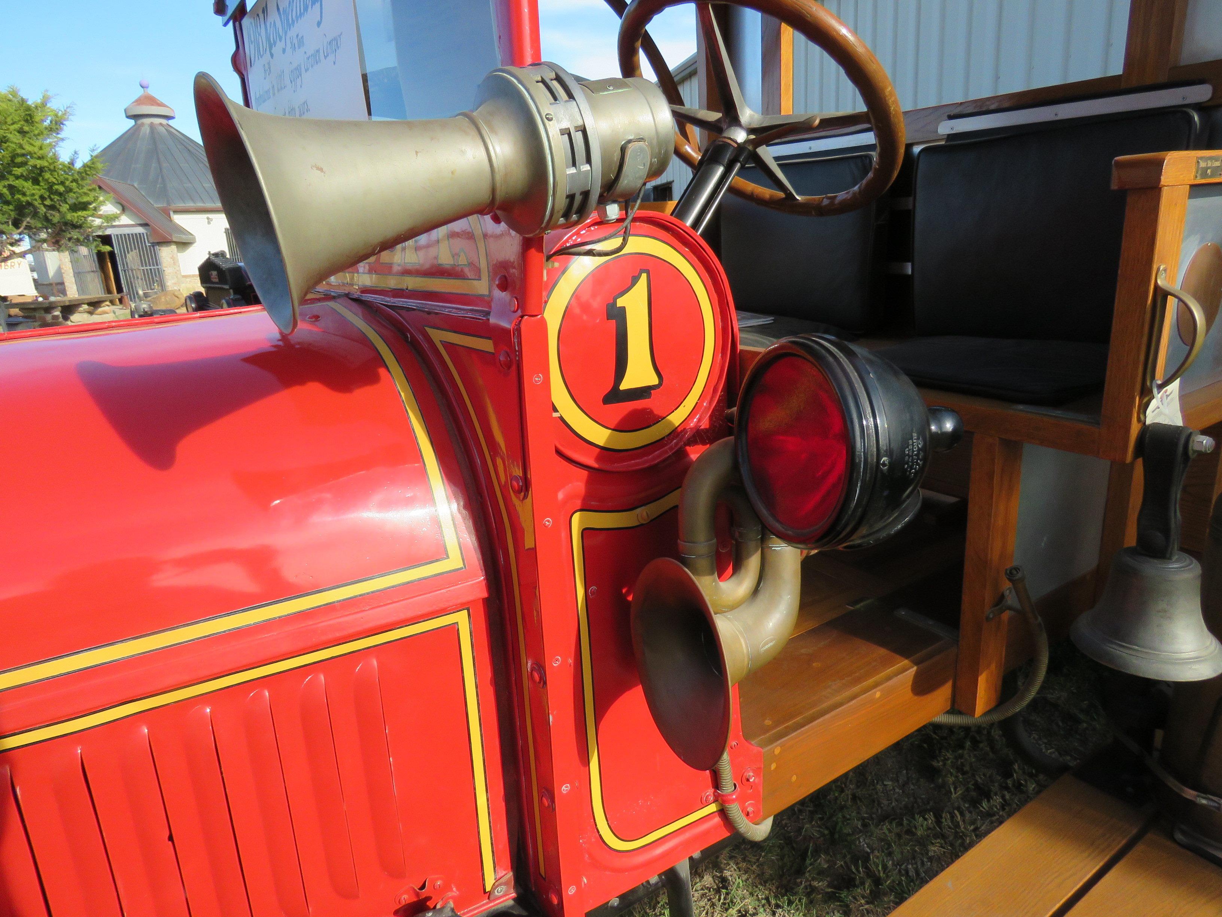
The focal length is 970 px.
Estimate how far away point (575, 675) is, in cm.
92.2
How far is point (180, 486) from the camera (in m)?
0.814
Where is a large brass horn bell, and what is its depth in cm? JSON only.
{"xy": [423, 170], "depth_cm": 69.7}
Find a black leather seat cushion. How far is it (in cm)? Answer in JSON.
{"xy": [1028, 229], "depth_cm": 160.8}
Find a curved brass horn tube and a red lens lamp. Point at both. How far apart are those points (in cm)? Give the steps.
Curved brass horn tube: at (704, 528), depth ≈ 91.0 cm
Red lens lamp: at (833, 443), depth ≈ 84.0 cm
Difference in the image plane ≈ 13.2 cm
Depth difference = 91.0 − 84.0 = 7.0 cm
Total distance = √(difference in the image plane² + depth difference²) = √(13.2² + 7.0²) = 14.9 cm
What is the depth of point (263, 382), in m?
0.905
